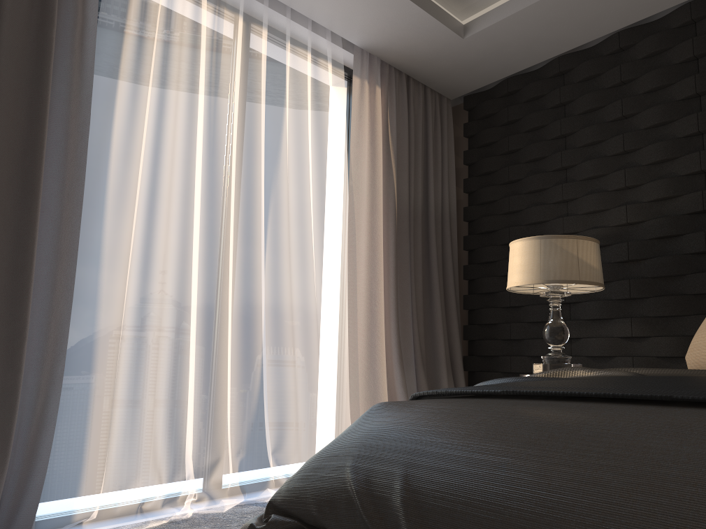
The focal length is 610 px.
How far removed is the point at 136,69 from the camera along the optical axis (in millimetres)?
2690

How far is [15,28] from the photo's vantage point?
2.31 meters

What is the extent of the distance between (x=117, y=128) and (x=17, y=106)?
409mm

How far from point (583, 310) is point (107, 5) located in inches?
106

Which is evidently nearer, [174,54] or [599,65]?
[174,54]

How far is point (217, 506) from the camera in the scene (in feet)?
9.09

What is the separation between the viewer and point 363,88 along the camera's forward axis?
366 centimetres

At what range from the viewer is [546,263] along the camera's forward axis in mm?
2711

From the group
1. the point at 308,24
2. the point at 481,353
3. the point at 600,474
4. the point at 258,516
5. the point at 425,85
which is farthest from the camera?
the point at 425,85

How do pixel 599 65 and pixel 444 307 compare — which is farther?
pixel 444 307

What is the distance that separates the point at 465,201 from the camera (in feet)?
13.9

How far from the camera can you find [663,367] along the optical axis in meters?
2.90

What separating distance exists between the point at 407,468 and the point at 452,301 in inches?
114

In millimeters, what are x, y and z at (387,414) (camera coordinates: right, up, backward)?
(78, -335, -1375)

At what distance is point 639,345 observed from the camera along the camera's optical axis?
303 cm

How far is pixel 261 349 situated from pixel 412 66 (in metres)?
2.05

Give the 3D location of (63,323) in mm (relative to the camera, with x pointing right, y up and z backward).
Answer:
(-1028, -212, -2325)

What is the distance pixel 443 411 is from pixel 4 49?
1.99 m

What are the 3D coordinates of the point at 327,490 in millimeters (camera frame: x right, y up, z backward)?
(-51, -466, -1284)

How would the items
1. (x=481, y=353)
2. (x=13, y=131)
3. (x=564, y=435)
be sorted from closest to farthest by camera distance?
(x=564, y=435)
(x=13, y=131)
(x=481, y=353)

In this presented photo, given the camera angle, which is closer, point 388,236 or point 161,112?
point 161,112

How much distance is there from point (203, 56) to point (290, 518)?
219 centimetres

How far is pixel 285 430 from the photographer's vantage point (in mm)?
3084
